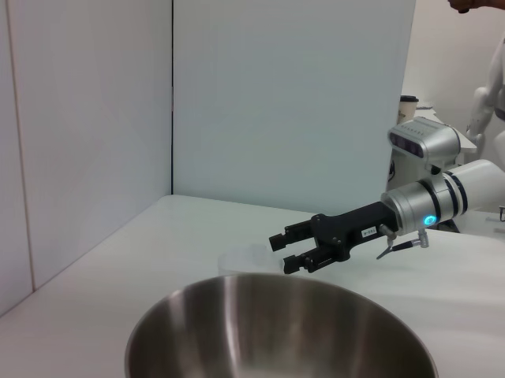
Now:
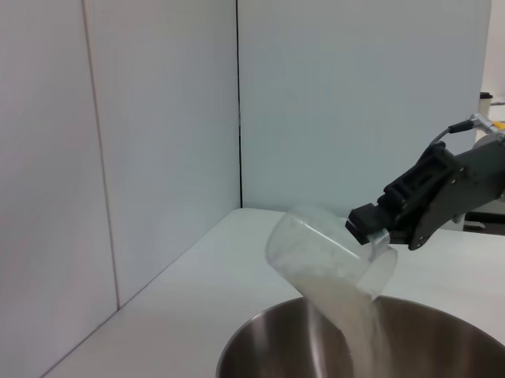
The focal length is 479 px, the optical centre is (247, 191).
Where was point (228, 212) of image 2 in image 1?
[157, 198]
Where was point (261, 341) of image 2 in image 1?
[177, 316]
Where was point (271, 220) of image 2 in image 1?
[201, 207]
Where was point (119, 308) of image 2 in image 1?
[34, 290]
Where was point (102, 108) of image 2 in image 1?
[20, 78]
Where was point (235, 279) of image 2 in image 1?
[160, 263]
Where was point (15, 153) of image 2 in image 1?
out of view
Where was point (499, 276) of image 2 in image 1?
[410, 262]
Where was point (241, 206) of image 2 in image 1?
[171, 192]
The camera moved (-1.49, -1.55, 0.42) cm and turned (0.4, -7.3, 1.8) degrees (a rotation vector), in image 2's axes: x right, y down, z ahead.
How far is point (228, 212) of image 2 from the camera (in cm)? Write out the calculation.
Match in image 1: (157, 198)
Lens distortion: small
Without the rotation = (157, 198) rotated by (-0.4, 7.3, -1.8) degrees = (219, 203)
Shift in x = 219 - 228 = -9 px, too small to triangulate
Estimated depth: about 88.2 cm
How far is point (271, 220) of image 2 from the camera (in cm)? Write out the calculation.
Match in image 1: (201, 207)
Lens distortion: small
Without the rotation = (201, 207) rotated by (-0.4, 7.3, -1.8) degrees = (263, 211)
Shift in y = 211 - 220 = -9 px, too small to triangulate
Estimated depth: about 85.3 cm
